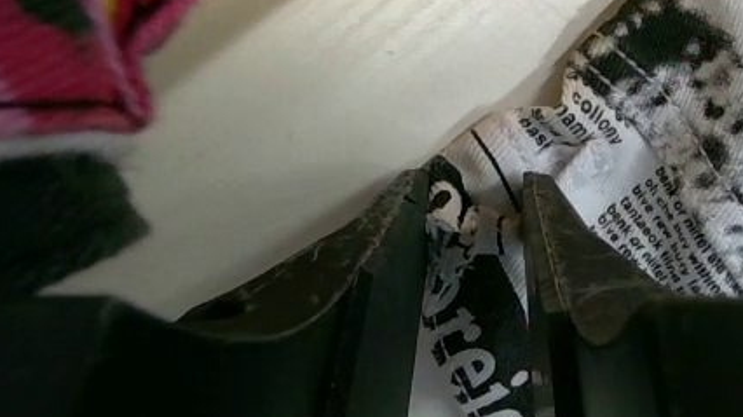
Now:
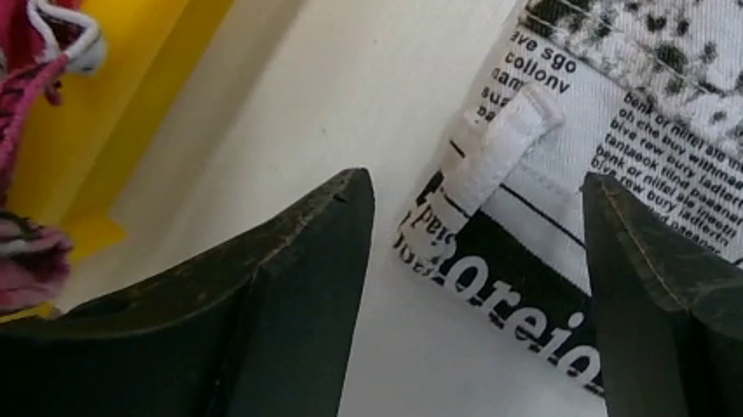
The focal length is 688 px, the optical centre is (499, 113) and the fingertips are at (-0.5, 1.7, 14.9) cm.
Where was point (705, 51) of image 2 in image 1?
out of view
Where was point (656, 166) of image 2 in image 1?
[659, 247]
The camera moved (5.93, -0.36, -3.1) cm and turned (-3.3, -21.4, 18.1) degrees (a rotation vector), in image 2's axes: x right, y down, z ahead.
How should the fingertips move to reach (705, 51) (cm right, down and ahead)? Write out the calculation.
In image 1: out of view, so can't triangulate
Estimated depth ~ 15.7 cm
Right of the camera = (x - centre x) * depth / focal length = (705 - 499) * 15.7 / 688 = 4.7 cm
Down from the camera = (y - centre y) * depth / focal length = (51 - 113) * 15.7 / 688 = -1.4 cm
Offset = (right, down, depth) - fingertips = (4.7, -1.4, 15.7) - (-0.5, 1.7, 14.9) = (5.2, -3.1, 0.8) cm
Between the fingers? no
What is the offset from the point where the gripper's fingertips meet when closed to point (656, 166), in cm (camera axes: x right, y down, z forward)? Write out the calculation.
In image 1: (659, 247)
Lens distortion: small
With the camera's turn undone = (659, 247) rotated by (3.3, 21.4, -18.1) degrees = (1001, 116)
Disparity in x = 1001 - 656 = 345 px
Pixels from centre = 1001 - 499 = 502 px
Depth = (focal length * move right - pixels from centre * move ahead) / disparity = (688 * 5.93 - 502 * (-3.1)) / 345 = (4079.84 - (-1556.2)) / 345 = 5636.04 / 345 = 16.3 cm
Right of the camera = (x - centre x) * depth / focal length = (656 - 499) * 16.3 / 688 = 3.7 cm
Down from the camera = (y - centre y) * depth / focal length = (166 - 113) * 16.3 / 688 = 1.3 cm
Offset = (right, down, depth) - fingertips = (3.7, 1.3, 16.3) - (-0.5, 1.7, 14.9) = (4.2, -0.4, 1.4) cm
Between the fingers? maybe
